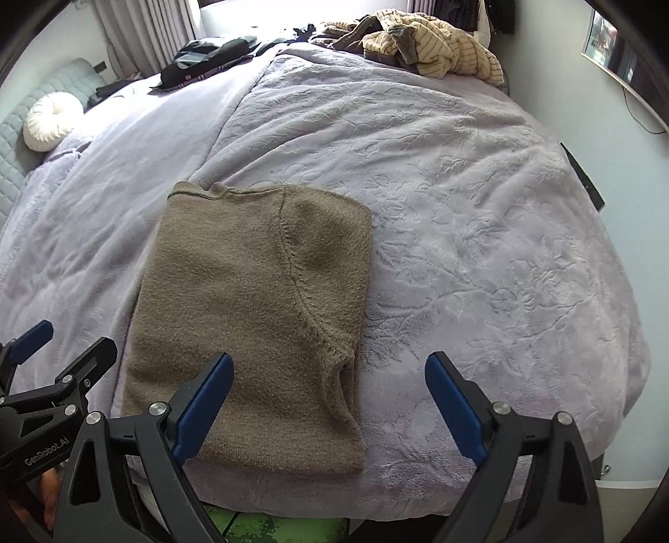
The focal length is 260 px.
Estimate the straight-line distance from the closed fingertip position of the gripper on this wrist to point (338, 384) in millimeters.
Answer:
41

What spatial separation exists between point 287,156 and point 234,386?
1.004 feet

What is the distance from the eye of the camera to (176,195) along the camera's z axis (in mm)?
251

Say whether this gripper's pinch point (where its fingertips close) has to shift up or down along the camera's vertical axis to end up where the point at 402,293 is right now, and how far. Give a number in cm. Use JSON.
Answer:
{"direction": "up", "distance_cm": 2.9}

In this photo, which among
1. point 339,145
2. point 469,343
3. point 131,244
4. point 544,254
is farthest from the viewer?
point 339,145

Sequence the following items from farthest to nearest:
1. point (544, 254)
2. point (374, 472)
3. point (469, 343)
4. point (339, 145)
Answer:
point (339, 145), point (544, 254), point (469, 343), point (374, 472)

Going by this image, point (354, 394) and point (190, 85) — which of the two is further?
point (190, 85)

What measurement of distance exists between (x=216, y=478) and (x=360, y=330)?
17.0 cm

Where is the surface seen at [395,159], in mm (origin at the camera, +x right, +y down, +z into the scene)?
(95, -175, 321)

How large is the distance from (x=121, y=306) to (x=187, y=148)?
304mm

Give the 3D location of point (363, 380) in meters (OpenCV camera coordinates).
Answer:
(0.028, 0.076, 0.192)

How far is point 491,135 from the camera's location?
326 mm

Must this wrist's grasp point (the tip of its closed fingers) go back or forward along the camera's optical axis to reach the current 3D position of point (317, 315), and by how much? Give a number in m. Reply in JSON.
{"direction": "forward", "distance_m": 0.054}

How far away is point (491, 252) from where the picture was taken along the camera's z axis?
24.0cm

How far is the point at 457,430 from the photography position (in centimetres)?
7.4

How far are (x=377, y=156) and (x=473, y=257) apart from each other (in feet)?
0.626

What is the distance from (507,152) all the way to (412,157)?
0.593 ft

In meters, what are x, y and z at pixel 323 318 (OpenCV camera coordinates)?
(-0.003, 0.024, 0.182)

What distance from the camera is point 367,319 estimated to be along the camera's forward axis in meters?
0.220

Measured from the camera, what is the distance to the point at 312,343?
0.174 meters

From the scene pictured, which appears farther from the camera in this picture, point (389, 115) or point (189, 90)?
point (189, 90)

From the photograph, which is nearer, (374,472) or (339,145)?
(374,472)

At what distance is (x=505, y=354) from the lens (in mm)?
181

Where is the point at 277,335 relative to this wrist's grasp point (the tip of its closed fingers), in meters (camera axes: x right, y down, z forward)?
(-0.038, 0.001, 0.055)

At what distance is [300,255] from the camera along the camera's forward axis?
0.705 feet

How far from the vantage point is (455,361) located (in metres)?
0.185

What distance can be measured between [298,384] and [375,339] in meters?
0.077
